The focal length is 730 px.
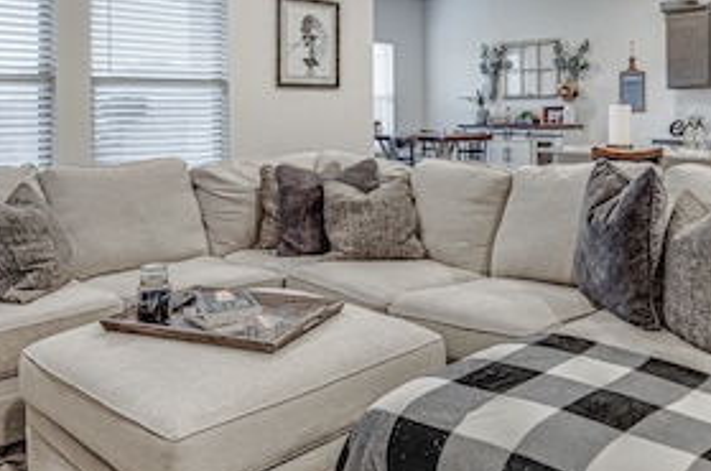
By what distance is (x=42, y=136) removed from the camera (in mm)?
4301

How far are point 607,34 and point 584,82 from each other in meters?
0.57

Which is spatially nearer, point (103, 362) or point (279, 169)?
point (103, 362)

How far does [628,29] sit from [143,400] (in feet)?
22.7

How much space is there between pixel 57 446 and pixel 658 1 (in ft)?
22.7

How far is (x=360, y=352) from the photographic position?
218cm

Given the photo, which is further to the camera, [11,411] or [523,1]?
[523,1]

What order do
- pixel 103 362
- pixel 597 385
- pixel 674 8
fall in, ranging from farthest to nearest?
pixel 674 8, pixel 103 362, pixel 597 385

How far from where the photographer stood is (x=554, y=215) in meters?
2.99

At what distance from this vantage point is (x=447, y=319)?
2.65 metres

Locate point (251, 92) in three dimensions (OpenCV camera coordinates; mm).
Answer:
(-691, -994, 5058)

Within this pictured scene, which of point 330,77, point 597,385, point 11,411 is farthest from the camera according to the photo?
point 330,77

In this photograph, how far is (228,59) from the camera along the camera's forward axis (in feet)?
16.2

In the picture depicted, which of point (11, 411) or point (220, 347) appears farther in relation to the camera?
point (11, 411)

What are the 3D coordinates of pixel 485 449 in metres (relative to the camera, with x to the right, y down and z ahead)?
(0.27, 0.43, 1.51)

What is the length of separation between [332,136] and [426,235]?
7.33 ft

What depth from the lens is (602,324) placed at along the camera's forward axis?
237 cm

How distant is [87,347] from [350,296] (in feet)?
3.69

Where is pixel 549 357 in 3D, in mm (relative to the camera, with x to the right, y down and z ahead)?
(515, 314, 1913)

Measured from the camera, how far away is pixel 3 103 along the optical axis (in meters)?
4.16

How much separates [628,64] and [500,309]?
5706 mm

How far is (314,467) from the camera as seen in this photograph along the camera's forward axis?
79.7 inches

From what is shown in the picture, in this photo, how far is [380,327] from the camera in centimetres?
236
